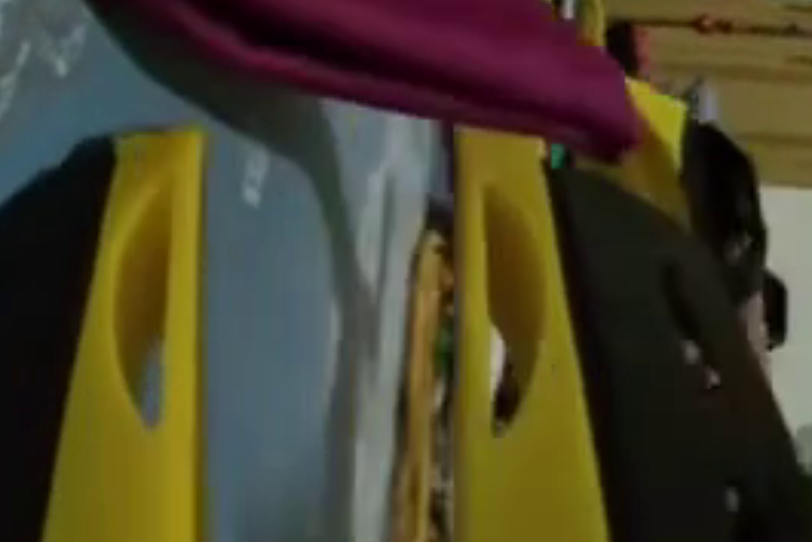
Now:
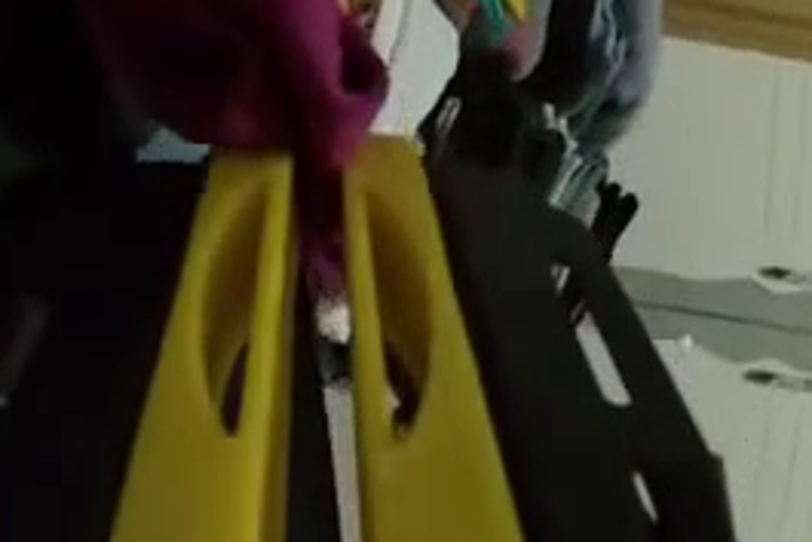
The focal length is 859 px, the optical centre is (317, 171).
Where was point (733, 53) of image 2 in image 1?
[789, 191]
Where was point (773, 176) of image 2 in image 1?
out of view
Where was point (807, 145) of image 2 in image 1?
out of view
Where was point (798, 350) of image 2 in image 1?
out of view
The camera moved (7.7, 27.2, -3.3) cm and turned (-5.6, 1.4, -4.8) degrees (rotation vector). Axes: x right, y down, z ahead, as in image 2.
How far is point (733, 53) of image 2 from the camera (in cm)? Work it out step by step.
Same point in image 1: (789, 191)
Lens distortion: too large to triangulate
Depth ~ 221.9 cm
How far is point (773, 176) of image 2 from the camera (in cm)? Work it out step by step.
Same point in image 1: out of view, so can't triangulate
Depth ~ 210.6 cm
